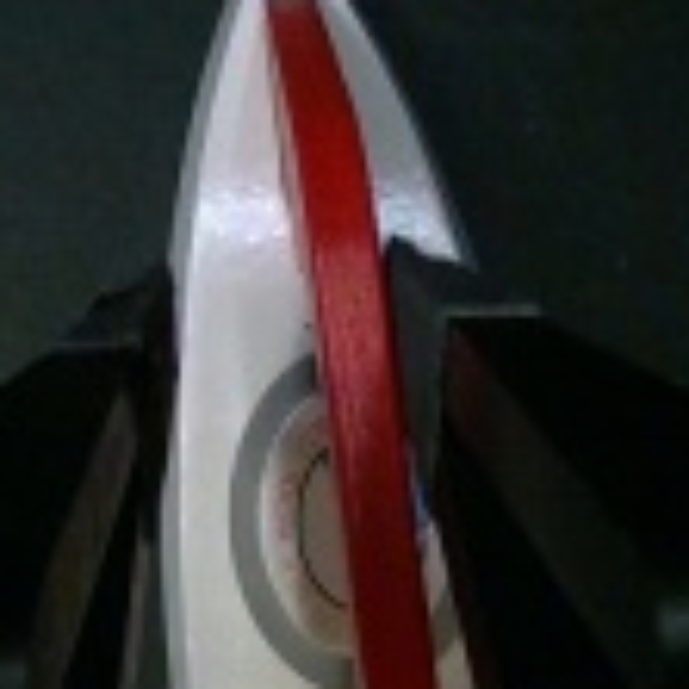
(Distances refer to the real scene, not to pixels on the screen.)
how far point (524, 183) from point (592, 288)
No need to be exact.
Answer: 2 cm
I want to know how far point (71, 83) is from the camera. No need to be exact.
Answer: 21 cm
Please compute the straight-line distance between point (661, 108) and point (71, 83). No need to be exact.
Answer: 13 cm
Is point (27, 307) more distant from the camera than 11 cm?
Answer: yes
How much distance separates the camera from point (90, 96)? No need to be exact.
Answer: 21 cm
Find the real distance, not the image one, between point (90, 96) and point (27, 307). No need to be exact.
Answer: 4 cm
Can you tell how far point (661, 108) is from the camera? No need to be exact.
Answer: 22 cm
